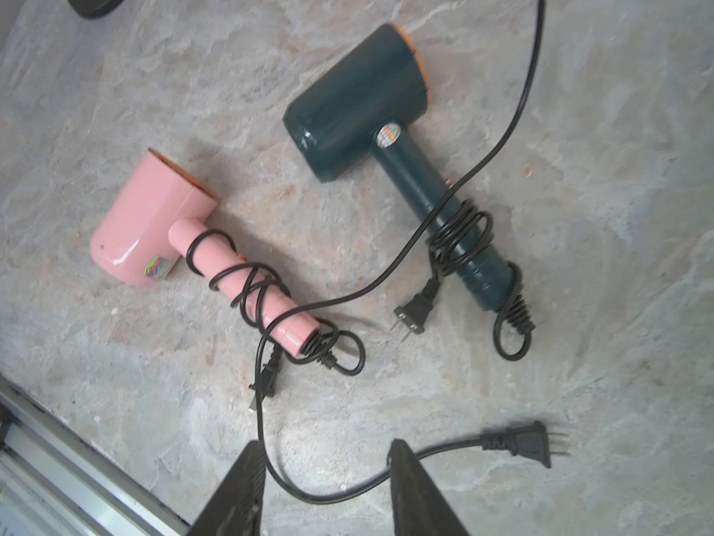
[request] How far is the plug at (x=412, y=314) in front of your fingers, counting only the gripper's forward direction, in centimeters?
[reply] 15.4 centimeters.
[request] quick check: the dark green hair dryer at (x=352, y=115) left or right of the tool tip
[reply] Right.
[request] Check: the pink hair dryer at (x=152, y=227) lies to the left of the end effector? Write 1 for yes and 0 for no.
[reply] 1
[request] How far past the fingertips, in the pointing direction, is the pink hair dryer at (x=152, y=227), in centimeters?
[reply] 21.2 centimeters.
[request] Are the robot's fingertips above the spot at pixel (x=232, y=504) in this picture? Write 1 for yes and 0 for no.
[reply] 1.
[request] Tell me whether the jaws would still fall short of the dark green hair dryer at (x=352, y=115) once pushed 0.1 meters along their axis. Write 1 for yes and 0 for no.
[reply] 1
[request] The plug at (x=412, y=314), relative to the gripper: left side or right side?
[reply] Right.
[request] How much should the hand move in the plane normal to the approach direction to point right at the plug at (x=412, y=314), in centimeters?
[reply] Right: 7.1 centimeters, down: 5.1 centimeters.
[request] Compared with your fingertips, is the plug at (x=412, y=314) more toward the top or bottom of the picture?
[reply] Top.
